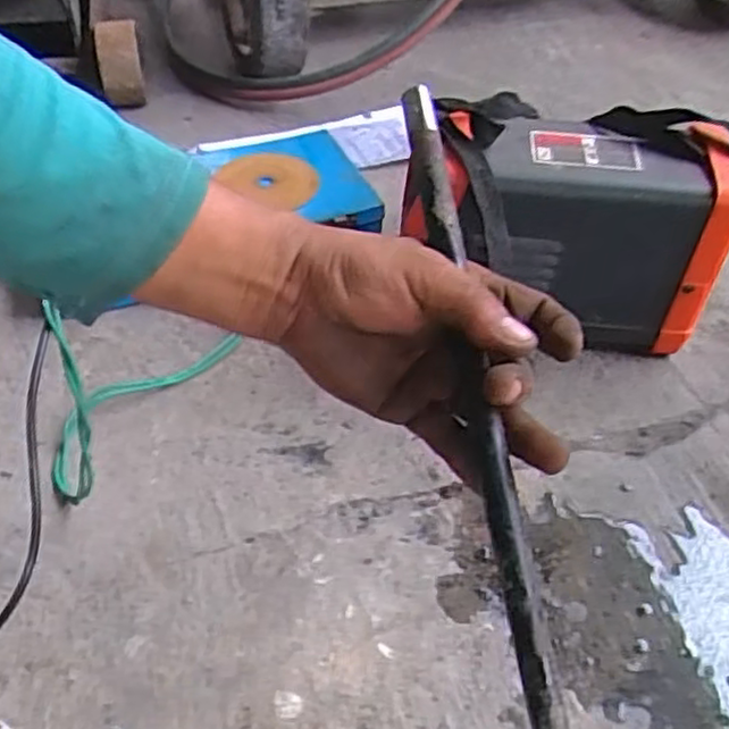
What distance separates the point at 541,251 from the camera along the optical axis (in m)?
0.60

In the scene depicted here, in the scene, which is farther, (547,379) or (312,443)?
(547,379)

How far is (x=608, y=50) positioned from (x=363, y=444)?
32.41 inches

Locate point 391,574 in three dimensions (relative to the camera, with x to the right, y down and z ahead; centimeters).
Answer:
(1.8, 14.1, 51.9)

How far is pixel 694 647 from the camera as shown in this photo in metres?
0.49

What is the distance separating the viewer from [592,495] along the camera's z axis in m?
0.57

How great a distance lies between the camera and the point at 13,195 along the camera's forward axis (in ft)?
1.03

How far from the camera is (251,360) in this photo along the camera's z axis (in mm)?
649

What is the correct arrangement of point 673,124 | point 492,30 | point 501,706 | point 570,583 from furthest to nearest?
point 492,30 → point 673,124 → point 570,583 → point 501,706

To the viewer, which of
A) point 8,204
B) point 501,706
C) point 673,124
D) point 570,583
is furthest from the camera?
point 673,124

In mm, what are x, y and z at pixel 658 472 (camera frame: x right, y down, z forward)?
(223, 83, 590)

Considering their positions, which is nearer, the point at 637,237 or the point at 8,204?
the point at 8,204

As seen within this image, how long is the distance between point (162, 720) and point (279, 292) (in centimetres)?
26.5

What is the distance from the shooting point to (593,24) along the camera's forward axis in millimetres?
1191

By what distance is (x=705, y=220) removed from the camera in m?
0.59

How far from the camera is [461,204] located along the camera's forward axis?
0.58m

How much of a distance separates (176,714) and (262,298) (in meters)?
0.26

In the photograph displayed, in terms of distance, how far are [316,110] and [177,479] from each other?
0.55 metres

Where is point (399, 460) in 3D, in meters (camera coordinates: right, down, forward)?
(0.026, 0.072, 0.585)

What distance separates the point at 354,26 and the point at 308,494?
0.79 metres

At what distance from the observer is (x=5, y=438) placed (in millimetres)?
576

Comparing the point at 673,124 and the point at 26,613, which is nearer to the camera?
the point at 26,613

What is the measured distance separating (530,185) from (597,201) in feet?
0.17
